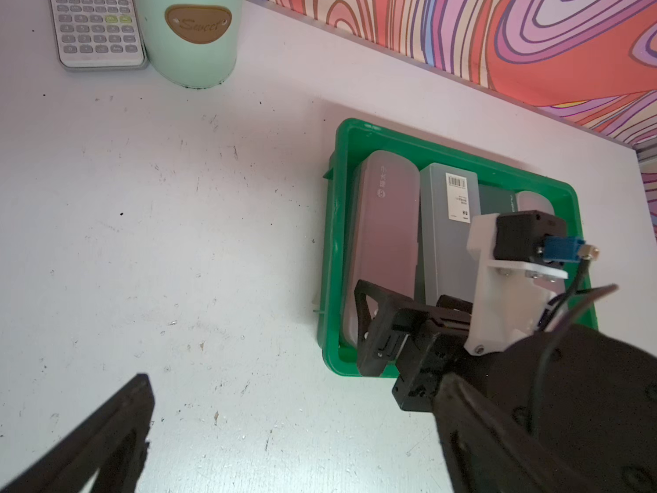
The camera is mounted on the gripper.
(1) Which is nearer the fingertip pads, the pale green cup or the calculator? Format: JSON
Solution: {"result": "pale green cup"}
